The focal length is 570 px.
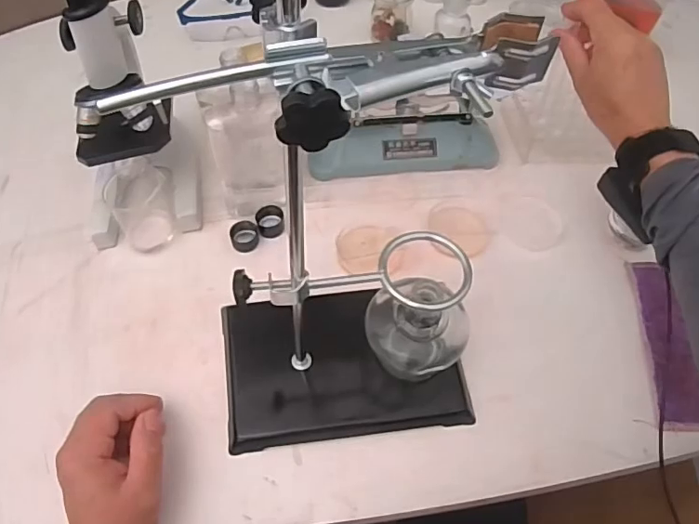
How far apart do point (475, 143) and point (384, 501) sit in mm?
366

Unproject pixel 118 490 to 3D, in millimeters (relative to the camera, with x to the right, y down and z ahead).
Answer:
(-158, 149, 340)

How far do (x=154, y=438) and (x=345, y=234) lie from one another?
0.816ft

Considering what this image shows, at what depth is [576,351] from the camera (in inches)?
18.65

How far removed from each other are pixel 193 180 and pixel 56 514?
33.4 cm

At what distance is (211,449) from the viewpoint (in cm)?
42.2

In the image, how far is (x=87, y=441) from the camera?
358mm

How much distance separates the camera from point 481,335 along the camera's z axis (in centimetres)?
47.8

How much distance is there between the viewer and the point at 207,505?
1.310ft

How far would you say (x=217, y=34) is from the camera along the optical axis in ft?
2.309

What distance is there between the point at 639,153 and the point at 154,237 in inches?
16.92

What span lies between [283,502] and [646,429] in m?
0.320

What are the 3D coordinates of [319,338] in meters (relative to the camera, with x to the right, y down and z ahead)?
(-0.026, 0.068, 0.503)

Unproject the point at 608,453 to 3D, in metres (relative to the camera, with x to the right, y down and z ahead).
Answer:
(0.222, 0.154, 0.430)

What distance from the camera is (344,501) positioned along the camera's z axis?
406mm

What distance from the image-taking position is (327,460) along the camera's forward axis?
42.4 centimetres

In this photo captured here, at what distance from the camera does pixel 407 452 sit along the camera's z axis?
1.399ft

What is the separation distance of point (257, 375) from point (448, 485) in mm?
225
